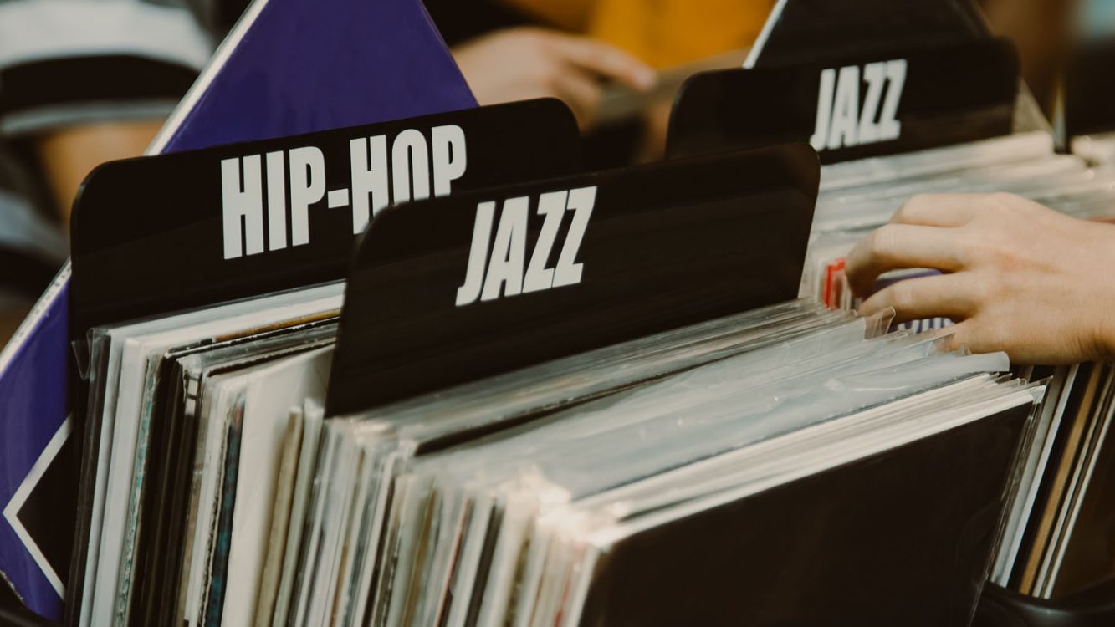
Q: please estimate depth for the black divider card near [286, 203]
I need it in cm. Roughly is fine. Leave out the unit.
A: 107
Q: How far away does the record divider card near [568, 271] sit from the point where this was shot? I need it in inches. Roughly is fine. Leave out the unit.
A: 41
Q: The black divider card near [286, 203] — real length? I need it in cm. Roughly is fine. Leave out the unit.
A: 30
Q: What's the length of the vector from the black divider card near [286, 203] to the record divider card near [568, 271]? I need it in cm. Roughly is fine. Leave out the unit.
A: 18
